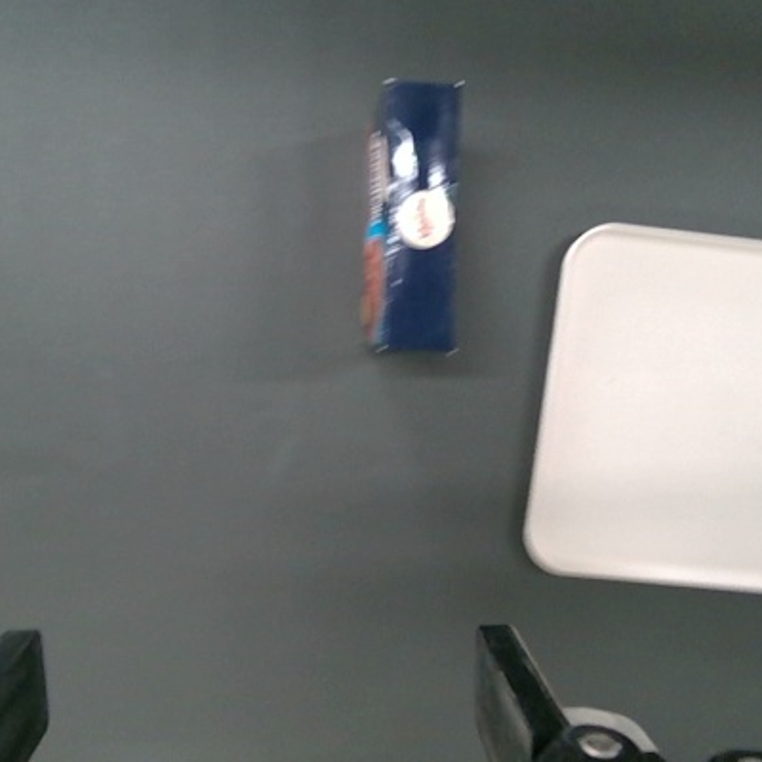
At full length, the cookie box measures close to 16.6 cm.
For the cookie box, the width is 5.8 cm.
The tray at pixel (734, 420) and the cookie box at pixel (420, 216) are 30.0 cm apart.
